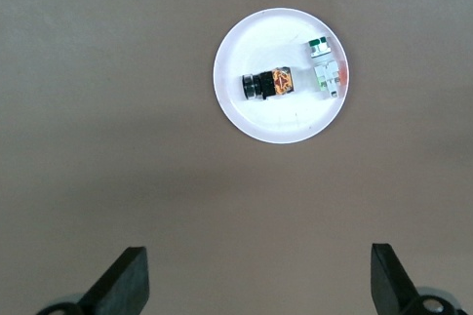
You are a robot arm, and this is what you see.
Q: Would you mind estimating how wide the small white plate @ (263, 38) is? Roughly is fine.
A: About 19 centimetres.
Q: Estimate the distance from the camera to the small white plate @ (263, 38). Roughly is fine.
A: About 52 centimetres.
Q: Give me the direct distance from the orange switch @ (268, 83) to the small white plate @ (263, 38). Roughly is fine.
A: About 6 centimetres.
